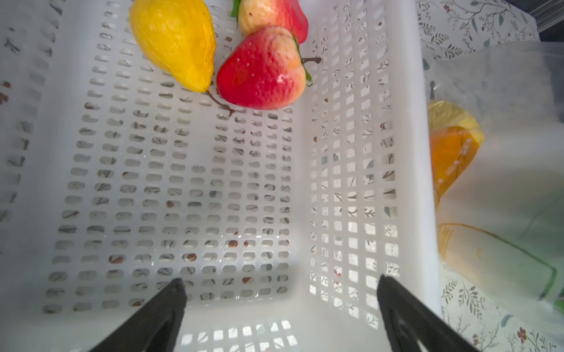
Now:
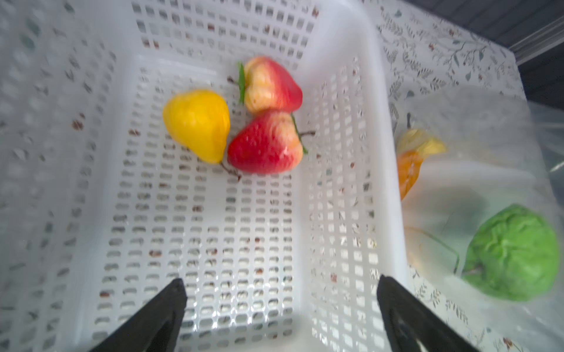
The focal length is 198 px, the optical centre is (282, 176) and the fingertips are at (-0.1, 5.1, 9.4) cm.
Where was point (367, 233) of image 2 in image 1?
[385, 219]
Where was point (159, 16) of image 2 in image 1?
out of view
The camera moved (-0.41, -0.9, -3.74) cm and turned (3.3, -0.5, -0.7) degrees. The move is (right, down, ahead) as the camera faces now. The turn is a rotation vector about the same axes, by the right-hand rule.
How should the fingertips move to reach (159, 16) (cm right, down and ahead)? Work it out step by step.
Match in image 1: out of view, so can't triangulate
Estimated depth ≈ 18.4 cm
Right of the camera ≈ -11.5 cm
Down from the camera ≈ -13.9 cm
From the fingertips = (right, down, depth) − fingertips = (-11.5, -13.9, 18.4) − (-0.1, 5.1, 9.4) = (-11.4, -19.0, 9.0) cm
Is that point where the fingertips would close? no
